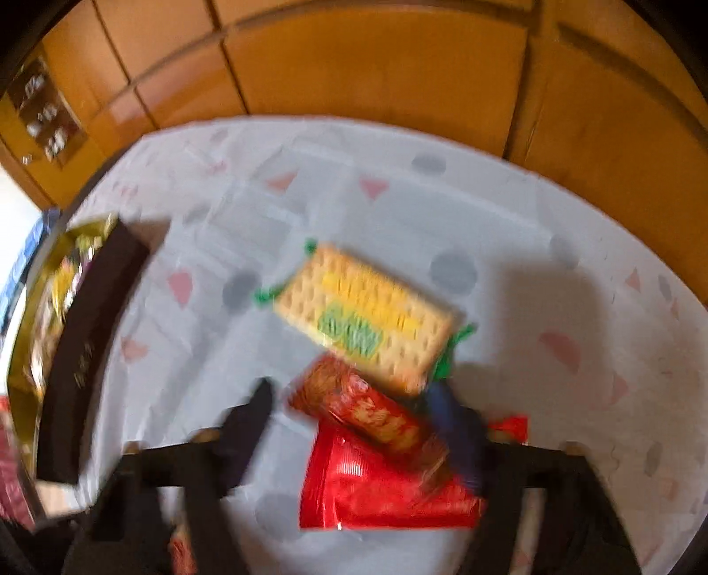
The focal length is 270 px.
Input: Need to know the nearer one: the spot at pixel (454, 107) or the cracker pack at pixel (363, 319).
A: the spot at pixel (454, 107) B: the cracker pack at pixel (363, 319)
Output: B: the cracker pack at pixel (363, 319)
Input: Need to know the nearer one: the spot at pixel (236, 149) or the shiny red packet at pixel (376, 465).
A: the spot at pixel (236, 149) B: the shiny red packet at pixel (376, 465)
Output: B: the shiny red packet at pixel (376, 465)
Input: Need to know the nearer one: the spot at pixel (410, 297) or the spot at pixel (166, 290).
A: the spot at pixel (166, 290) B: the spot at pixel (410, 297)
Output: B: the spot at pixel (410, 297)
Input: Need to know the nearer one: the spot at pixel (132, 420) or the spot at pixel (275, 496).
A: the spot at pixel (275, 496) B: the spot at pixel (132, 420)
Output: A: the spot at pixel (275, 496)
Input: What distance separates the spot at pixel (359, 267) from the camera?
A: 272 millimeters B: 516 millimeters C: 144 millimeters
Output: C: 144 millimeters
